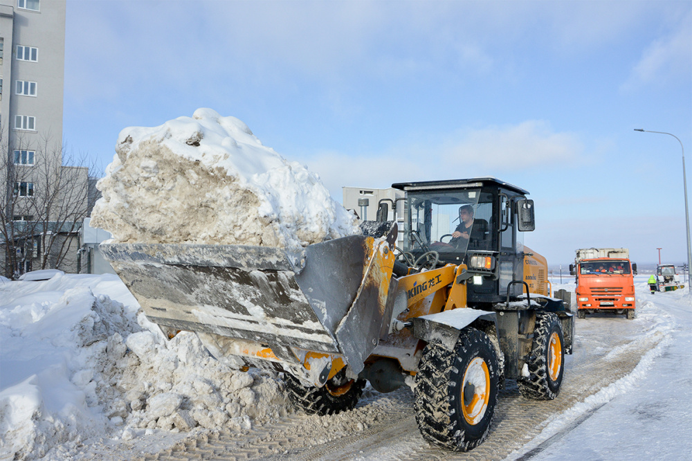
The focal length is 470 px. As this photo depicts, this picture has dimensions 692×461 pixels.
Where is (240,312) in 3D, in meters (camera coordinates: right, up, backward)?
(-0.74, -0.58, -3.32)

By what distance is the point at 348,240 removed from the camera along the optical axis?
10.3 ft

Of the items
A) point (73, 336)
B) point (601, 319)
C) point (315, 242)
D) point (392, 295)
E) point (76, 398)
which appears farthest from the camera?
point (601, 319)

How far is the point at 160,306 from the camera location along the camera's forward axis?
12.3 feet

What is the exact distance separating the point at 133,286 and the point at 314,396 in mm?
2291

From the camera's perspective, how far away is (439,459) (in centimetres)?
409

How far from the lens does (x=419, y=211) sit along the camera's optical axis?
229 inches

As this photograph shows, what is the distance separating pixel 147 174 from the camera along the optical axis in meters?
3.06

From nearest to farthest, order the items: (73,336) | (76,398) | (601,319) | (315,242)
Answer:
(315,242)
(76,398)
(73,336)
(601,319)

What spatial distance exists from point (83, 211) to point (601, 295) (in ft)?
60.5

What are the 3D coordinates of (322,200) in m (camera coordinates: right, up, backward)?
(-0.16, 0.20, -3.19)

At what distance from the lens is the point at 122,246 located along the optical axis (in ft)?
11.0

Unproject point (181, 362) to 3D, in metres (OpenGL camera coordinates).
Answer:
(-1.93, -1.55, -5.54)

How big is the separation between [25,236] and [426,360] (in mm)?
14594

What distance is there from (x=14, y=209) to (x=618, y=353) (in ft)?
55.4

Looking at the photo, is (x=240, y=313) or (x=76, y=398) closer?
(x=240, y=313)

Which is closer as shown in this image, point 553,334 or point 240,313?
point 240,313

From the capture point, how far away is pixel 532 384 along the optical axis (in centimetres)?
567

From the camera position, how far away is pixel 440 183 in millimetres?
5727

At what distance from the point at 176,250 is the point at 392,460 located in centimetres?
257

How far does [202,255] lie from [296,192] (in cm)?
72

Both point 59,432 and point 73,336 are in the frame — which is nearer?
point 59,432

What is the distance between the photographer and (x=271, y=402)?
209 inches
